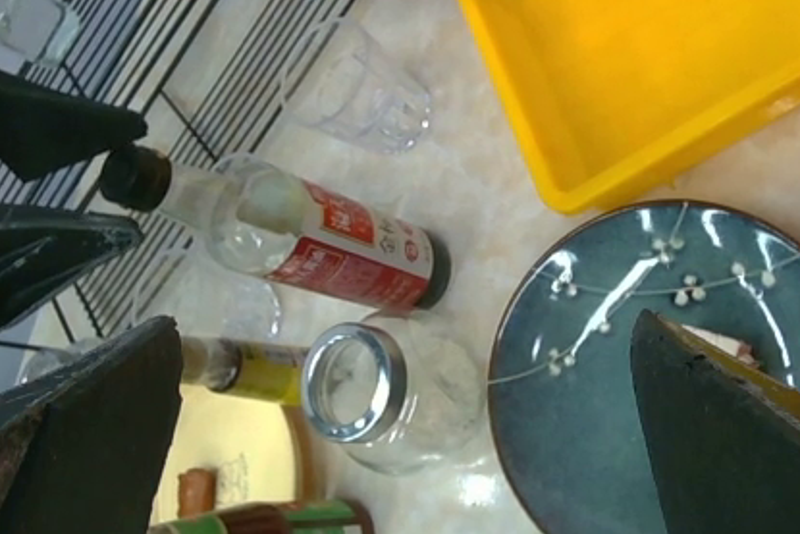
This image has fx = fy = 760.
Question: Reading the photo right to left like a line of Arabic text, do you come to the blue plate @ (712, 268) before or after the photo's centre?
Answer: Before

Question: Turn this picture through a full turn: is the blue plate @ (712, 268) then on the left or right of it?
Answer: Right

